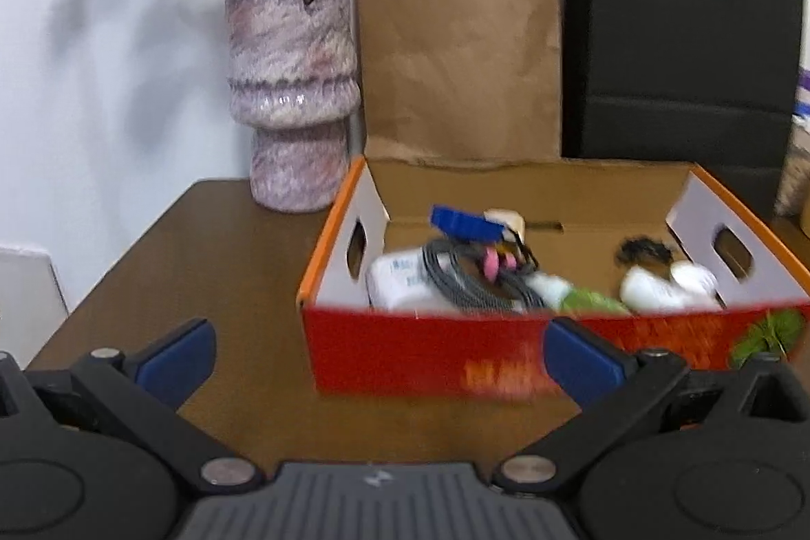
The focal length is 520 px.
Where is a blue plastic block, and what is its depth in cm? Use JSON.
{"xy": [466, 223], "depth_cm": 35.7}
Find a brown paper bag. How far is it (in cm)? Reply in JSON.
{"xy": [455, 53], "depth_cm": 48.6}
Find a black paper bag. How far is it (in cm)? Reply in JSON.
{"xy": [683, 31], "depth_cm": 40.5}
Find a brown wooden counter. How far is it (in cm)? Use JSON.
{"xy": [219, 245], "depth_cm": 46.4}
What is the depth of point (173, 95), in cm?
60.5
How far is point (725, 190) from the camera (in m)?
0.372
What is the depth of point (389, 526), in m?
0.050
